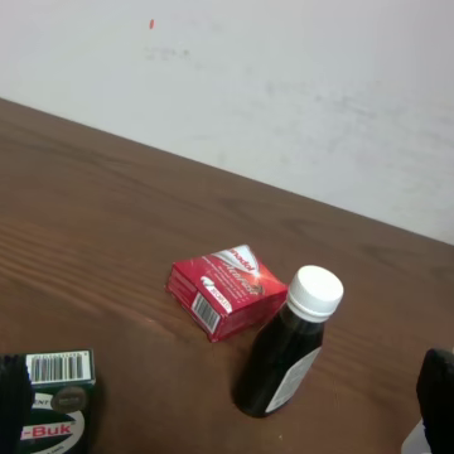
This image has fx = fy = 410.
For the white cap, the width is 0.030 m.
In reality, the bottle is 0.038 m wide.
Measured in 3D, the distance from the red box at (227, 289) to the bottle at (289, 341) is 0.090 m.
